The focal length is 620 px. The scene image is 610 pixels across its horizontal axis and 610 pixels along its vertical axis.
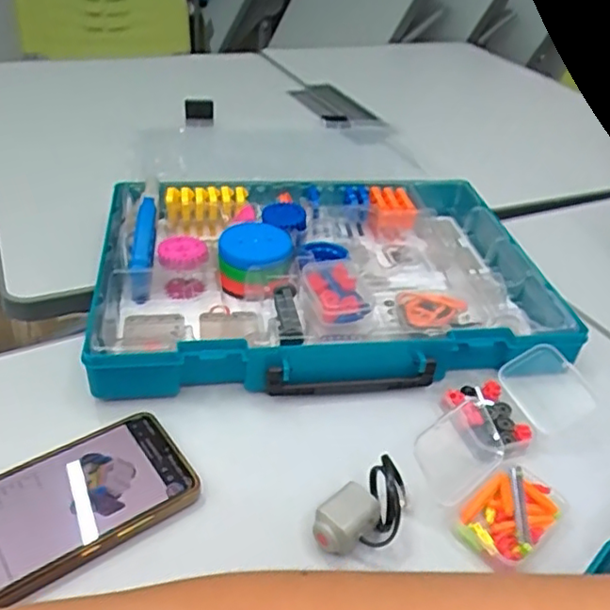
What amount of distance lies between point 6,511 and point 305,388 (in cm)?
19.3

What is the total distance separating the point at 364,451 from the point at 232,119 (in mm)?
505

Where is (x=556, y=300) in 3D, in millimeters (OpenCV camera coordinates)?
(193, -3, 473)

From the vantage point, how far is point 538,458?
399 mm

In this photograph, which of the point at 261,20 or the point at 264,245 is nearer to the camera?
the point at 264,245

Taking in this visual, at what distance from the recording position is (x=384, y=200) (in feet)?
1.915

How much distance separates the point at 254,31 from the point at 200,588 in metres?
1.415

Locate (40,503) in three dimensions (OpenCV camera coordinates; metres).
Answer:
(-0.151, 0.113, 0.353)

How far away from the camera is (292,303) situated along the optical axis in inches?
18.14

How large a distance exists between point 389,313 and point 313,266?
7.4 centimetres

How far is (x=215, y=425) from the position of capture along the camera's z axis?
1.359 feet

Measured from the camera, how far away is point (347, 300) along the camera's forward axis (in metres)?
0.462

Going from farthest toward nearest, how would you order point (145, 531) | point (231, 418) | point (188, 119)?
point (188, 119) > point (231, 418) > point (145, 531)

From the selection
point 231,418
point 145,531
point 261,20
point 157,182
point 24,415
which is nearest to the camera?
point 145,531

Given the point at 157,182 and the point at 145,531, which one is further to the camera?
the point at 157,182

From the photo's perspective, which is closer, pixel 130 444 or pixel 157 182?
pixel 130 444

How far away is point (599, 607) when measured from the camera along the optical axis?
22.0 cm

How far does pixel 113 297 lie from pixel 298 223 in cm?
16.4

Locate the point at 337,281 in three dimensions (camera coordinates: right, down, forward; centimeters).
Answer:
(2.5, -1.8, 47.9)

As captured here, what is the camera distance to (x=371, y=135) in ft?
2.601

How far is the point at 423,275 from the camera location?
541 millimetres

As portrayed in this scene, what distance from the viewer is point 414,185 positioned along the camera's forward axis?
59.6 cm

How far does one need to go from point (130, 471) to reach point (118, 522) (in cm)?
3.4
